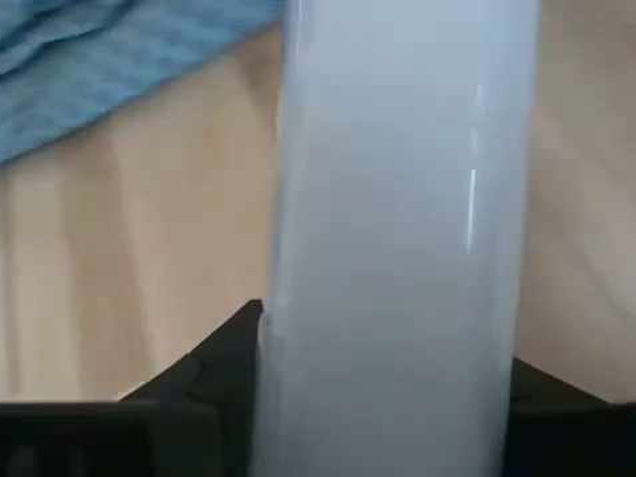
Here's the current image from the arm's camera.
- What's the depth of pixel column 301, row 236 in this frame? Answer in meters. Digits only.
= 0.065
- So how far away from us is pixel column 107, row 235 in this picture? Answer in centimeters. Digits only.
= 22.4
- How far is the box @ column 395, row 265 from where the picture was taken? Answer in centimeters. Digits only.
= 6.2
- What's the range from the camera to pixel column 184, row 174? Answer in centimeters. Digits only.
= 21.4
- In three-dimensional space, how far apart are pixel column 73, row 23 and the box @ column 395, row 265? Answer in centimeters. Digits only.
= 29.2
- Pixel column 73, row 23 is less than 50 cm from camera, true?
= Yes
